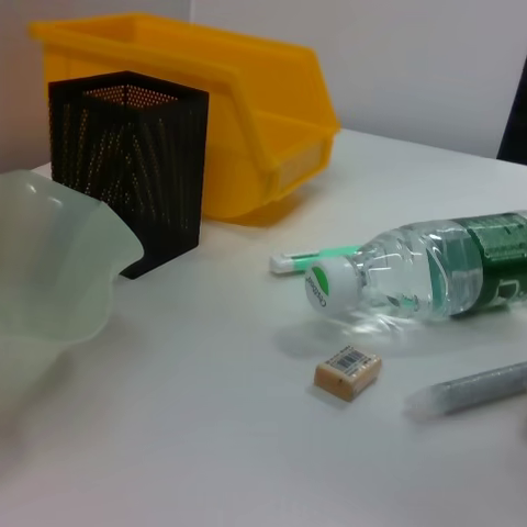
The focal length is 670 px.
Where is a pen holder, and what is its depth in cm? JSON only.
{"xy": [127, 131], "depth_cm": 38.1}
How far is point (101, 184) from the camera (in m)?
0.408
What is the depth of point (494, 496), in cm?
29.5
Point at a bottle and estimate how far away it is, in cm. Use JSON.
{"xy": [429, 269], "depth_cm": 38.1}
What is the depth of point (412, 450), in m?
0.315
